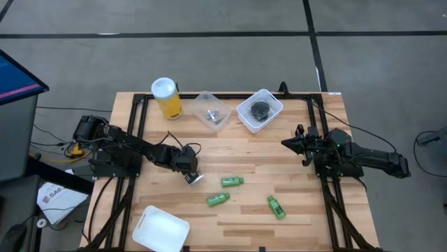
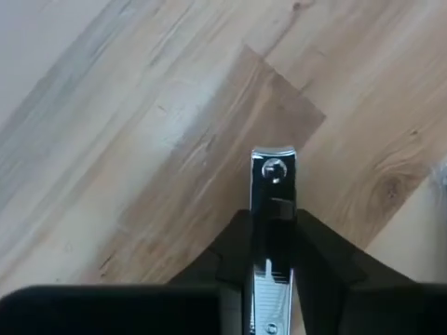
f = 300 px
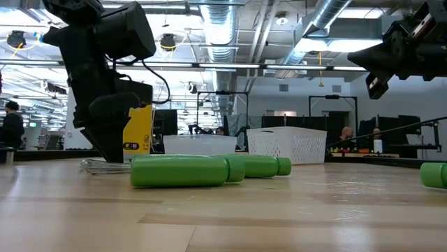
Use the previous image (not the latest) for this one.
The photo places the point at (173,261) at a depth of 11 centimeters.
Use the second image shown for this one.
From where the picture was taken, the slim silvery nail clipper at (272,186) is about 10 centimeters away.
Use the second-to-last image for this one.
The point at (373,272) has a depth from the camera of 6 centimeters.
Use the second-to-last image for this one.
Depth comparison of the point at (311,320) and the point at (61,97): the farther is the point at (61,97).
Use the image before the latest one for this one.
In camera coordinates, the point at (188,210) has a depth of 11 centimeters.
